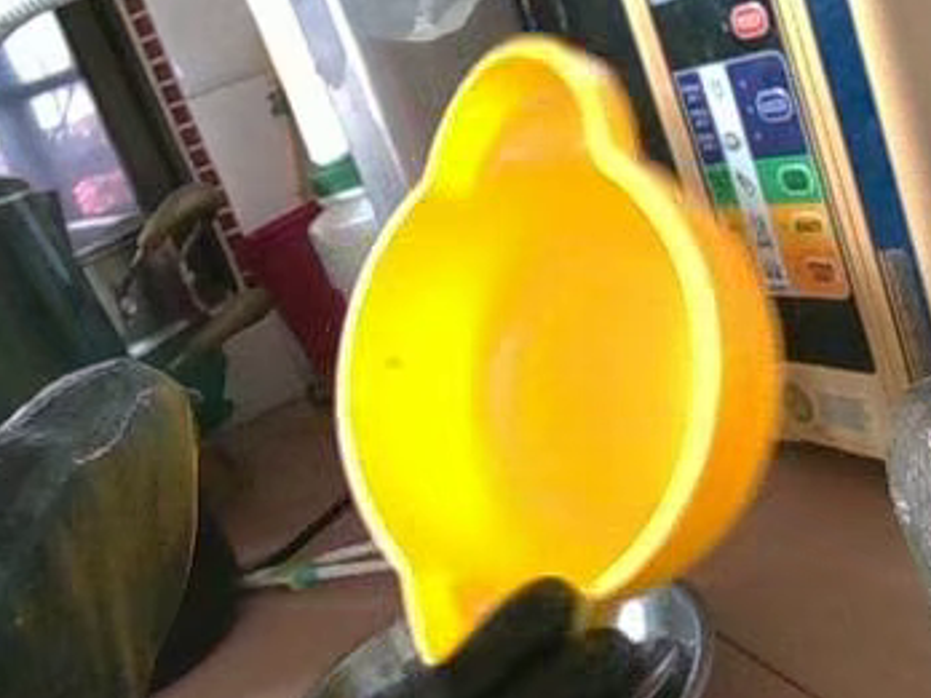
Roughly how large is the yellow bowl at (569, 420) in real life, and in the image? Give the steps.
True span ≈ 13.5 cm
Endpoints: (444, 118), (640, 590)
Apparent span = √((640 − 444)² + (590 − 118)²) = 511 px
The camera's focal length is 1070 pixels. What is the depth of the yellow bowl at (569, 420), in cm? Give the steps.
Distance from the camera = focal length × true span ÷ apparent span = 1070 × 13.5 ÷ 511 = 28.3 cm
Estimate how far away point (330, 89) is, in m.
0.60
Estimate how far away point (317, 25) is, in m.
0.57
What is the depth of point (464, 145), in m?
0.29
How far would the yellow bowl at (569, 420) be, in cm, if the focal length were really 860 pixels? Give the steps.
Distance from the camera = focal length × true span ÷ apparent span = 860 × 13.5 ÷ 511 = 22.7 cm
